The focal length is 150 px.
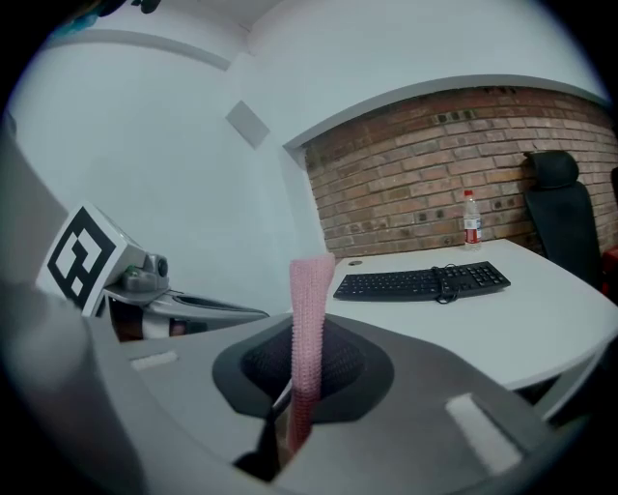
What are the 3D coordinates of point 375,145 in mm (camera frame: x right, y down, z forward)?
(308, -456, 581)

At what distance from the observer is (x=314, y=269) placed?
9.4 cm

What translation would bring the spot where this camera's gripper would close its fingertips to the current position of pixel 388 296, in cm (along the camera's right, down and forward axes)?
(19.6, 7.7, 20.6)

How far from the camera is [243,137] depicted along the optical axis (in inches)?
24.80

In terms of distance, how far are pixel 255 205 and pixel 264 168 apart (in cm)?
22.0

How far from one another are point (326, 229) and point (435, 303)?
2.068ft

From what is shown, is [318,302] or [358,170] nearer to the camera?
[318,302]

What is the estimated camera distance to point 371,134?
57.4 centimetres

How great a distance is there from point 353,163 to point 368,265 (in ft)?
1.615

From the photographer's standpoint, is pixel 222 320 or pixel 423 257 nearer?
pixel 222 320

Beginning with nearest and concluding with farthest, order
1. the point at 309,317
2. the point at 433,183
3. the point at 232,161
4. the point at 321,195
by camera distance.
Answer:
the point at 309,317
the point at 433,183
the point at 232,161
the point at 321,195

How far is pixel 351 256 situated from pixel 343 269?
16.1cm

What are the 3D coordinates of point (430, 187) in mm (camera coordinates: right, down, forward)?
(516, -236, 499)

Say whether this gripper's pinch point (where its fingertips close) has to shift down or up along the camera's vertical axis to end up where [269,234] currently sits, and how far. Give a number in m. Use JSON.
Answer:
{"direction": "up", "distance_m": 0.090}

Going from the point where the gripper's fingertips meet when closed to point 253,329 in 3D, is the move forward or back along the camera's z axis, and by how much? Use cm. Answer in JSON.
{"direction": "back", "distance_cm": 2.9}

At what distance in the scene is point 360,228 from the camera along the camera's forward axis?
2.336 ft

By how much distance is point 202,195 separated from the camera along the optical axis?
465mm

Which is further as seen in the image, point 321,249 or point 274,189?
point 321,249

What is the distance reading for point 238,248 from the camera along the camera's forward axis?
1.817 feet

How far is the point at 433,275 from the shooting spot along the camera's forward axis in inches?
12.22

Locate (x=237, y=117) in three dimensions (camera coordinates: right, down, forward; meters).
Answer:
(-0.368, -0.632, 0.559)

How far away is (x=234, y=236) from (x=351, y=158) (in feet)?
2.150

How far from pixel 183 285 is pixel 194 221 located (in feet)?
0.727

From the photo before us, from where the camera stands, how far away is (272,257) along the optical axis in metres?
0.681

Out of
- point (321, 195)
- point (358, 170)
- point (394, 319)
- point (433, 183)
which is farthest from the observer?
point (321, 195)

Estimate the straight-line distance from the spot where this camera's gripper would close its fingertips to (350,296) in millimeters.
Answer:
297

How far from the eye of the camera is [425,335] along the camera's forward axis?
18.6 cm
